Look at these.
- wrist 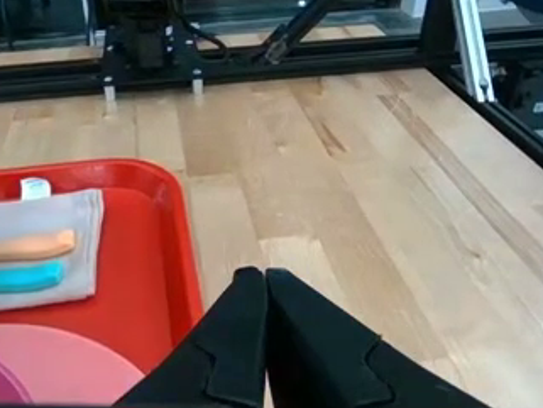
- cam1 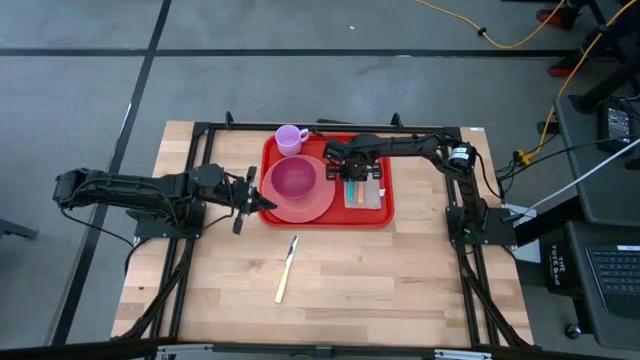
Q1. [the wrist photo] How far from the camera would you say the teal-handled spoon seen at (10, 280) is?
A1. 36.7cm

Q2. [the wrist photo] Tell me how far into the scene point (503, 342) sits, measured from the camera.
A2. 36.8cm

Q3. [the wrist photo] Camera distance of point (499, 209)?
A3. 48.9cm

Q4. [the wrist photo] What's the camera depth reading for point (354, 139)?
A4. 57.6cm

